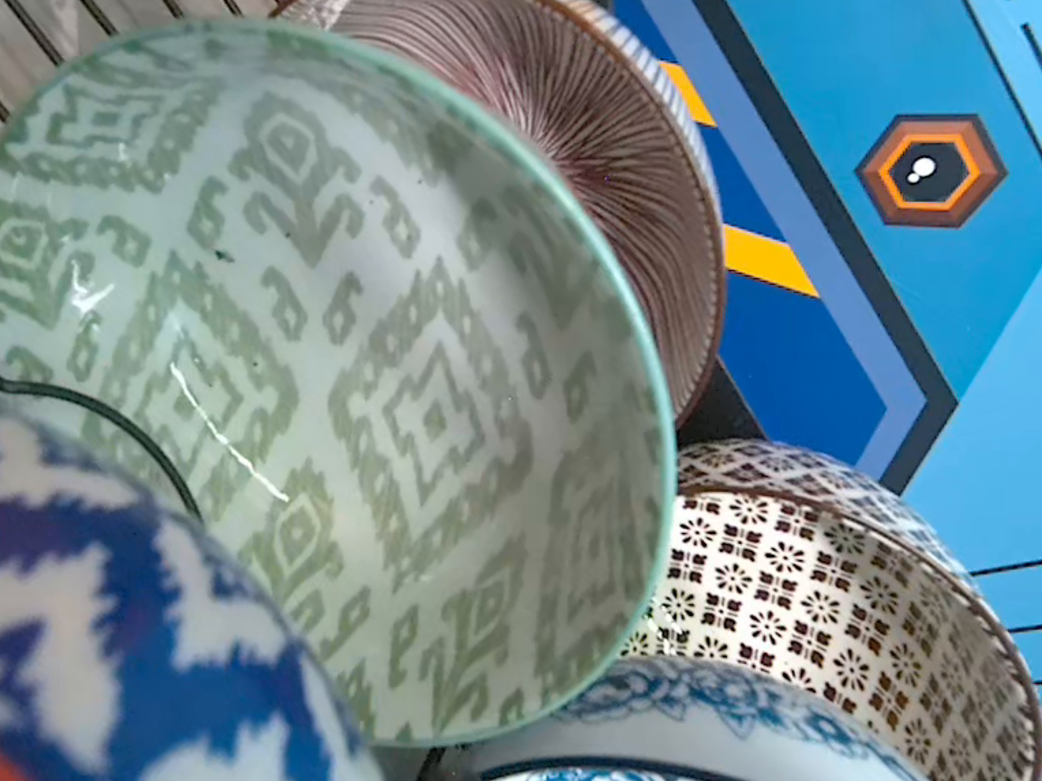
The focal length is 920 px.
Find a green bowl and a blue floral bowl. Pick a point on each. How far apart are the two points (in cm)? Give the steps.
Green bowl: pixel (273, 246), depth ~ 17.8 cm
Blue floral bowl: pixel (55, 608), depth ~ 5.5 cm
Difference in the image plane ~ 2.9 cm
Depth difference = 17.8 - 5.5 = 12.3 cm
Distance = sqrt(difference in the image plane**2 + depth difference**2) = sqrt(2.9**2 + 12.3**2) = 12.6 cm
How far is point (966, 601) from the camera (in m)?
0.192
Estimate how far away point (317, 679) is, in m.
0.067
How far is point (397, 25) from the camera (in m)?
0.174
